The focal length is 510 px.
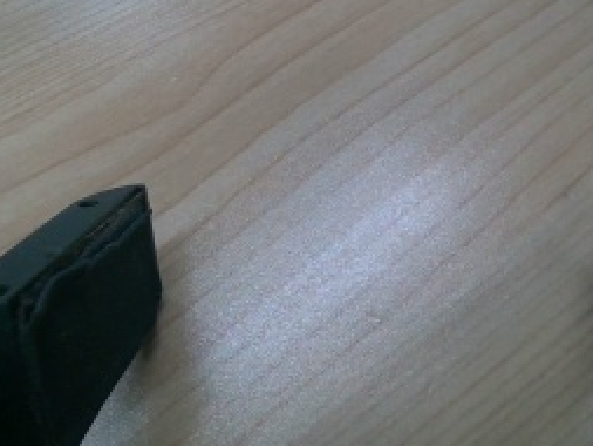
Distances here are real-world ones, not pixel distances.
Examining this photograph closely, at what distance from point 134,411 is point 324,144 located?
2.58 inches

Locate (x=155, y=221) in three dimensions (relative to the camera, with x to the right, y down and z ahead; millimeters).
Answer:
(-29, 0, 111)

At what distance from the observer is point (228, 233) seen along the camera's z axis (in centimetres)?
10.8

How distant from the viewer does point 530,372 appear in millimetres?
92

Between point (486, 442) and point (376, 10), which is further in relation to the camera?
point (376, 10)

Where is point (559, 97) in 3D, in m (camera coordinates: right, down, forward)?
(0.063, -0.030, 0.115)

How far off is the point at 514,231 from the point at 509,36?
0.05 meters

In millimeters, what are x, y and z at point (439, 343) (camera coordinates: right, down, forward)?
(28, 23, 96)

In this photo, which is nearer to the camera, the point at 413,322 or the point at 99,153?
the point at 413,322

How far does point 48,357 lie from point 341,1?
0.352 ft

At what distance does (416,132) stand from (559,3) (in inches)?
2.25

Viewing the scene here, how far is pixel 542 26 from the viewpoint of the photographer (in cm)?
12.4

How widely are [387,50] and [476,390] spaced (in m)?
0.08

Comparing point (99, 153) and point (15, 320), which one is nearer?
point (15, 320)

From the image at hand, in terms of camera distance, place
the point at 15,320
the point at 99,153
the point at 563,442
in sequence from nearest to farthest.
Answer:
the point at 15,320
the point at 563,442
the point at 99,153

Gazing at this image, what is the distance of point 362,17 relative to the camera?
0.13 meters

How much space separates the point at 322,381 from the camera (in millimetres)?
95

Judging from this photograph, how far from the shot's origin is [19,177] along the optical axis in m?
0.12

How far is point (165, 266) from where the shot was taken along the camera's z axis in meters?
0.11

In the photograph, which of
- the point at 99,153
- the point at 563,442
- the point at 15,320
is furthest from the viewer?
the point at 99,153

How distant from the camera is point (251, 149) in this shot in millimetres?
116

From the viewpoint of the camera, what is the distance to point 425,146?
113 mm

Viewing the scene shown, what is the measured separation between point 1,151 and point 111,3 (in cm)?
4.7
